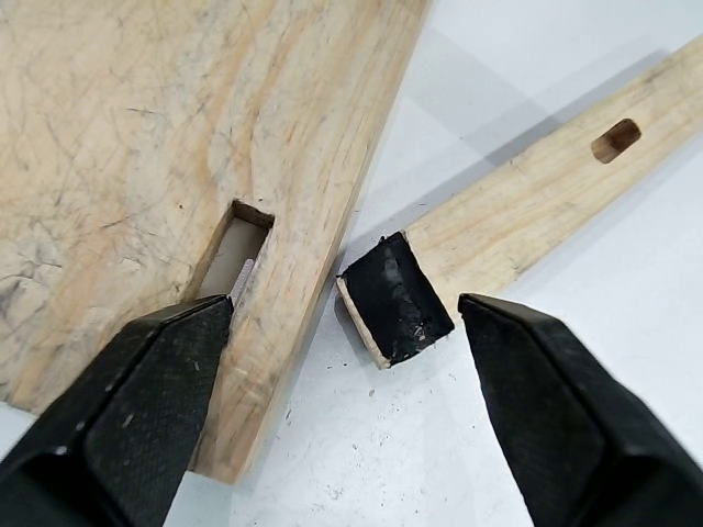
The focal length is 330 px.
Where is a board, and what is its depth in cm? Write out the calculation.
Position in the image: (472, 246)
Opposite edges: (513, 159), (565, 238)
Size in pixels = √((565 - 513)² + (238 - 159)²) = 95 px
True size ≈ 3.4 cm
Distance from the camera = focal length × true size / size in pixels = 330 × 3.4 / 95 = 11.8 cm
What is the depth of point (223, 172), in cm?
10.5
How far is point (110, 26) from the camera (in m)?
0.110
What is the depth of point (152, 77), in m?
0.107
